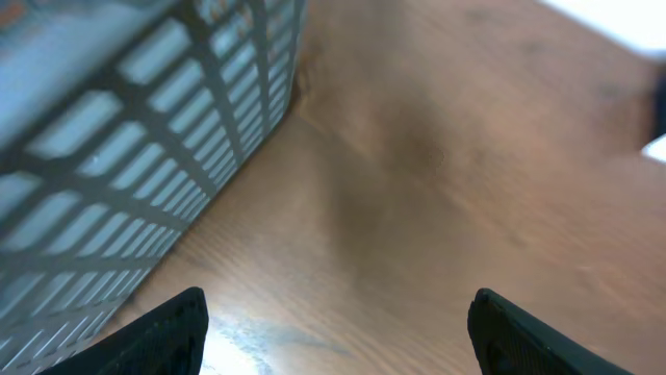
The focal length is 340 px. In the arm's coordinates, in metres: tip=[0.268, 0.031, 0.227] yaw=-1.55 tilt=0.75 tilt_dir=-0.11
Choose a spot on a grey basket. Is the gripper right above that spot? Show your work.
Grey basket: at (123, 157)
Going straight down, the gripper lands at: (302, 293)
Offset right in the image ≈ -0.082 m
Offset up in the image ≈ 0.056 m
Image right, in the arm's axes = (cos(yaw), sin(yaw)) = (cos(-1.55), sin(-1.55)) = (0.021, -1.000)
Image up, in the arm's axes = (-sin(yaw), cos(yaw)) = (1.000, 0.021)
Move = offset right × image right + offset up × image up = -0.082 × (0.021, -1.000) + 0.056 × (1.000, 0.021) = (0.054, 0.083) m
New position = tip + move = (0.268, 0.031) + (0.054, 0.083) = (0.322, 0.114) m
Distance to move = √(0.054² + 0.083²) = 0.099 m
Lined up (within 0.02 m)? 0.099 ≥ 0.02, so no
